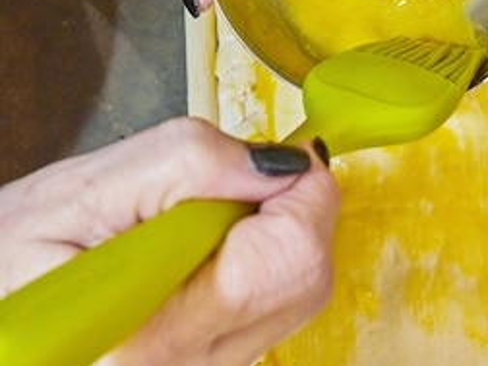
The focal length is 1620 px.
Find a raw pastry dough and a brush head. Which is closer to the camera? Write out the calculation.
Raw pastry dough: at (457, 355), depth ≈ 64.4 cm
Brush head: at (386, 91), depth ≈ 52.5 cm
Depths: 52.5 < 64.4
Closer to the camera: brush head
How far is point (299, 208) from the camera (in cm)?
47.2
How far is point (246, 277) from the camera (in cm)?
45.9
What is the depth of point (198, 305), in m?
0.459
